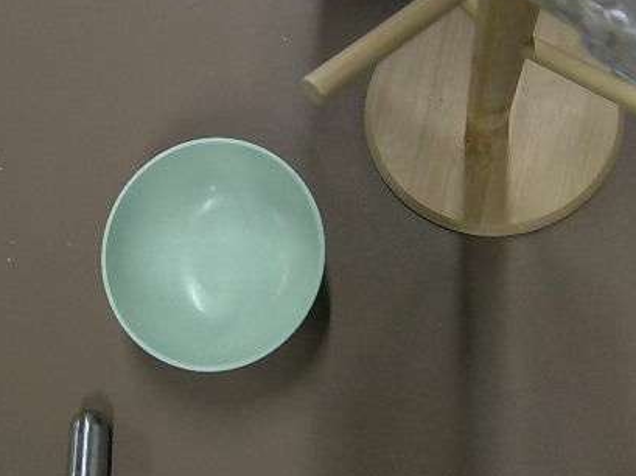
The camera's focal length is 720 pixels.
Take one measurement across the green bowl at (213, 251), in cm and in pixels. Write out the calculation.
Actual size ≈ 13.3 cm
Opposite edges: (213, 139), (213, 371)
Size in pixels = 371 - 139 = 232 px
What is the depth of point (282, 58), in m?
0.490
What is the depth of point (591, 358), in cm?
40.0
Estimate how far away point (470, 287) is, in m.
0.425
